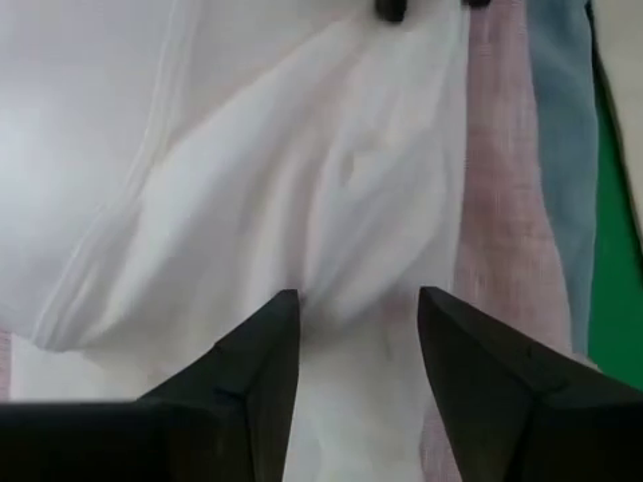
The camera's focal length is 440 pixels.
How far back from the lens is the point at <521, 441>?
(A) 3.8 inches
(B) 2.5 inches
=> B
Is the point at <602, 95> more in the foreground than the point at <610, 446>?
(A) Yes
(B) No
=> B
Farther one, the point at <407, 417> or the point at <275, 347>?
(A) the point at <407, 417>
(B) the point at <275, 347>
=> A
